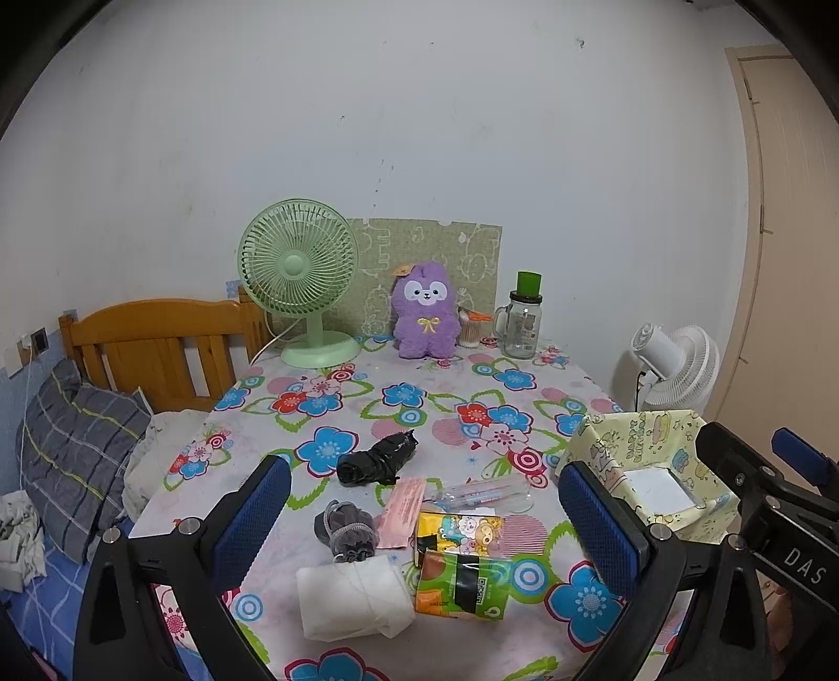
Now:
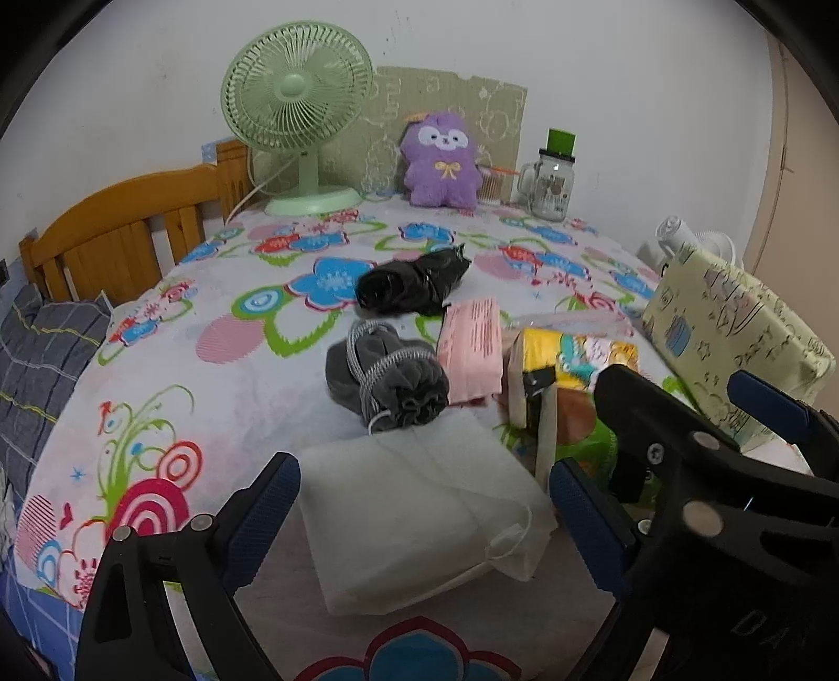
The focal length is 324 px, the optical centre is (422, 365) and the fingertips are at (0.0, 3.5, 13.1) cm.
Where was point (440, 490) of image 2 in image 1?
[358, 592]
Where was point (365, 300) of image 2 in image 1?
[342, 478]
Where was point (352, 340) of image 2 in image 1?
[326, 514]
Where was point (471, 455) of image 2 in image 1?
[378, 579]
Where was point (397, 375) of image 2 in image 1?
[345, 539]
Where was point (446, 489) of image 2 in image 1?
[361, 592]
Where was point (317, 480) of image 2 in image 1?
[306, 581]
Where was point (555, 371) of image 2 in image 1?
[436, 537]
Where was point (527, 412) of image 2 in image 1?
[418, 558]
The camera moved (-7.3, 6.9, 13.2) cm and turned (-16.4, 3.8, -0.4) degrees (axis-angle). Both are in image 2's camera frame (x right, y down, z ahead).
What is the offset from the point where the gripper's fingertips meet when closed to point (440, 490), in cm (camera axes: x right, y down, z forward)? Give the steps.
Same point in image 1: (358, 592)
Lens distortion: too large to triangulate
Estimated depth ≈ 11.1 cm
Right of the camera ≈ 0.6 cm
Down from the camera ≈ 4.5 cm
Offset = (right, down, depth) − fingertips = (0.6, 4.5, 11.1) − (0.0, 3.5, 13.1) = (0.6, 1.0, -2.0) cm
If I closed now, would that point be between the fingertips? yes
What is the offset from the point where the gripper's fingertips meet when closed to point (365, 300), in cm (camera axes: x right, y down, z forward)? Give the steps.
Same point in image 1: (342, 478)
Lens distortion: too large to triangulate
Estimated depth ≈ 21.6 cm
Right of the camera ≈ -3.9 cm
Down from the camera ≈ -4.5 cm
Offset = (right, down, depth) − fingertips = (-3.9, -4.5, 21.6) − (0.0, 3.5, 13.1) = (-3.9, -8.0, 8.5) cm
If I closed now, would that point be between the fingertips? no
